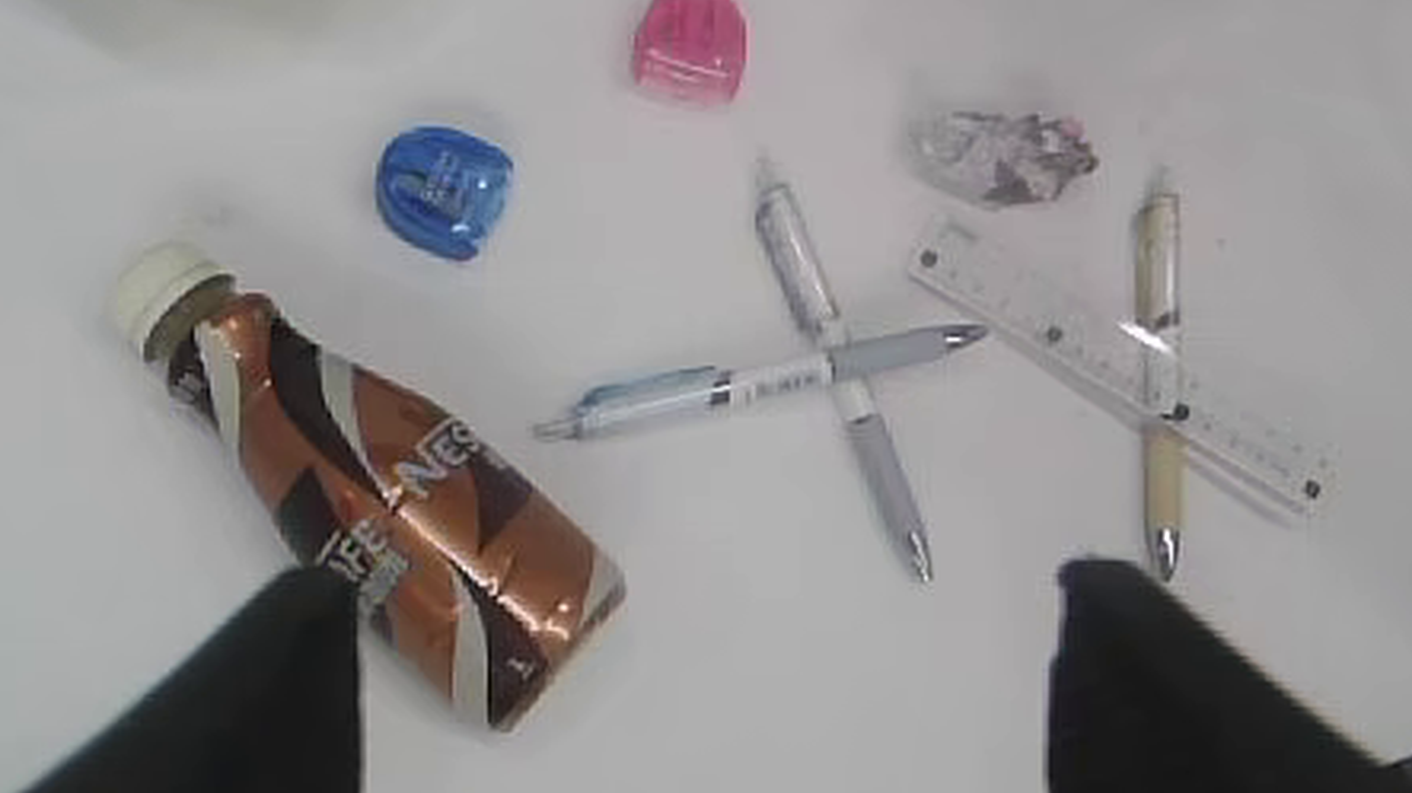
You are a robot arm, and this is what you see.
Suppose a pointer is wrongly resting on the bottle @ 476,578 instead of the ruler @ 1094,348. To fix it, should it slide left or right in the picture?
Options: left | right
right
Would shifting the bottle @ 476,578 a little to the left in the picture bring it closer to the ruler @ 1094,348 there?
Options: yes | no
no
